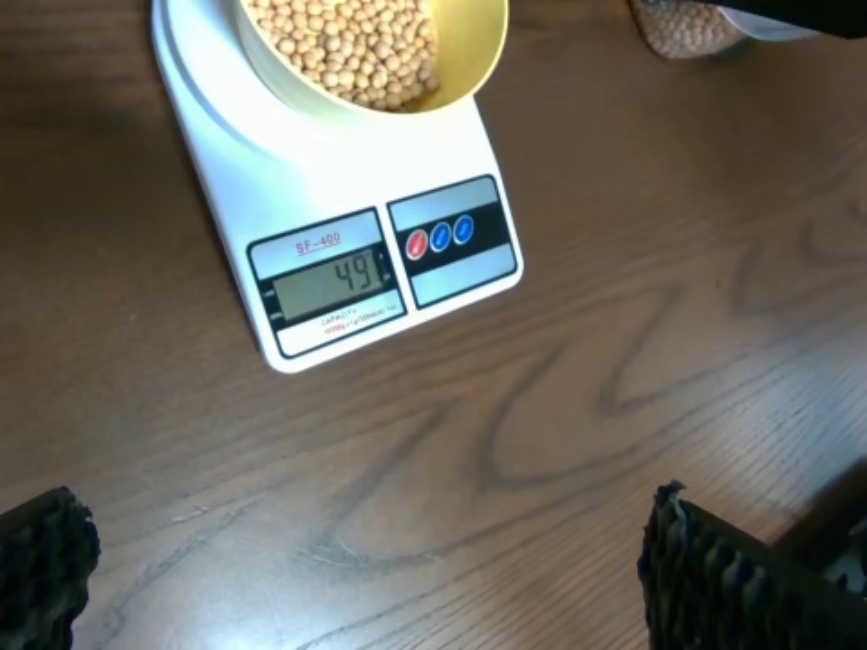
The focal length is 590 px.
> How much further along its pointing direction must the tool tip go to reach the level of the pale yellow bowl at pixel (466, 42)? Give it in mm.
Approx. 222 millimetres.
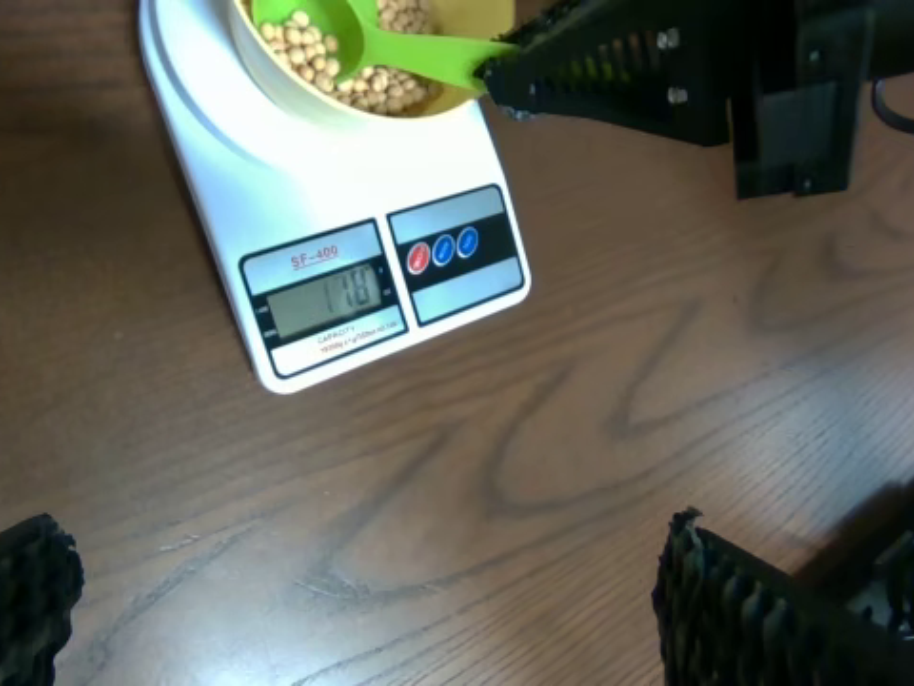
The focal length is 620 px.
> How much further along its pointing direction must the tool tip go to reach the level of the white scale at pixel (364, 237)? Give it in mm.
Approx. 208 millimetres.
